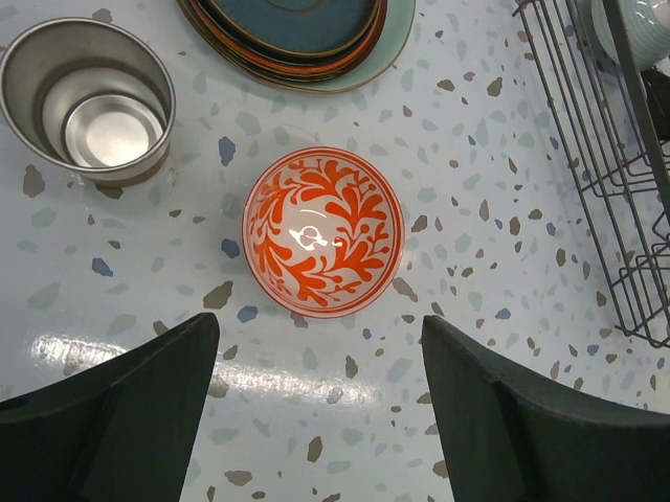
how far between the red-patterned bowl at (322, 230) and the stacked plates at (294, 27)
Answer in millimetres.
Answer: The red-patterned bowl at (322, 230) and the stacked plates at (294, 27) are 144 millimetres apart.
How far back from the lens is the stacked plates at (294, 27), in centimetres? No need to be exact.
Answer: From the viewpoint of this photo, the stacked plates at (294, 27) is 28 centimetres away.
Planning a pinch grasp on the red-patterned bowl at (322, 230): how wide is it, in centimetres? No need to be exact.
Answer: The width of the red-patterned bowl at (322, 230) is 11 centimetres.
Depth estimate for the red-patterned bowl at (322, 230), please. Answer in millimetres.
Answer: In this image, the depth of the red-patterned bowl at (322, 230) is roughly 318 millimetres.
